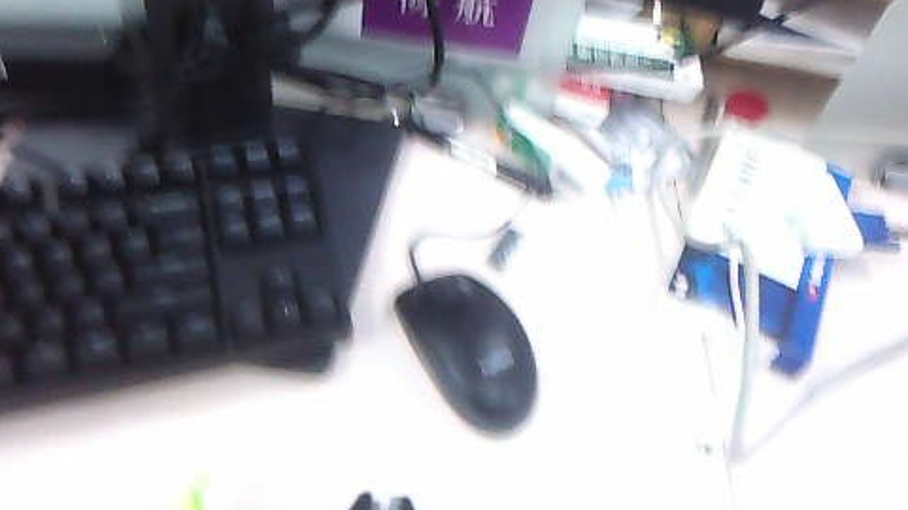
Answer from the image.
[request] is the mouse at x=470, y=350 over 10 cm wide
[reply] no
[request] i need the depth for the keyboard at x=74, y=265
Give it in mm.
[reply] The keyboard at x=74, y=265 sits about 466 mm away.
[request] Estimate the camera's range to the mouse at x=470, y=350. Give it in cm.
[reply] I'd estimate 48.2 cm.
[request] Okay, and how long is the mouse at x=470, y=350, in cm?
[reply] I'd guess 10.1 cm.
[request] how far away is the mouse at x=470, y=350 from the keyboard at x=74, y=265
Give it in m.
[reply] Roughly 0.221 m.
